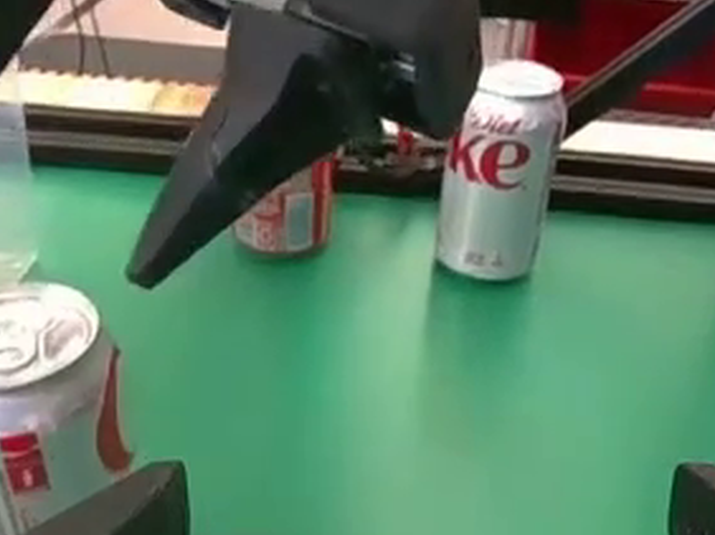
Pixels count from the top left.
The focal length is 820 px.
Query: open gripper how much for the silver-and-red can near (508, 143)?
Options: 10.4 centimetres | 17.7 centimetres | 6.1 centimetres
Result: 6.1 centimetres
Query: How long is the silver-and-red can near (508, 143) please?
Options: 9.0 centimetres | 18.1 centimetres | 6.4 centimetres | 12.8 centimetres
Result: 12.8 centimetres
